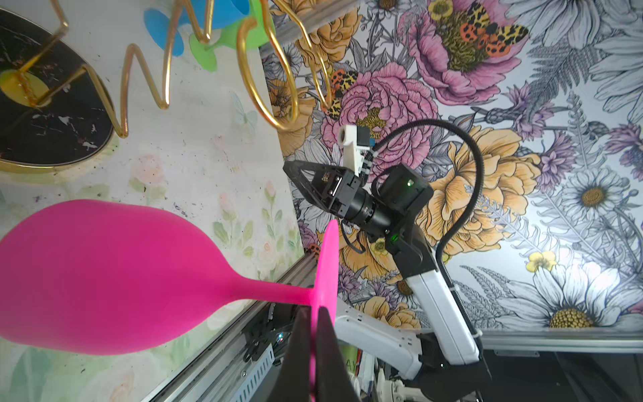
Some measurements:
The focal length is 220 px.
How much farther point (x=205, y=117) is than point (x=113, y=149) from the camera: 6.6 inches.
Between point (x=445, y=20) and point (x=361, y=197), the object deeper in the scene is point (x=445, y=20).
Between point (x=158, y=137) and point (x=582, y=327), the one that lies farther from the camera is point (x=582, y=327).
distance from point (x=361, y=197) to point (x=445, y=20) is roughly 24.0 inches
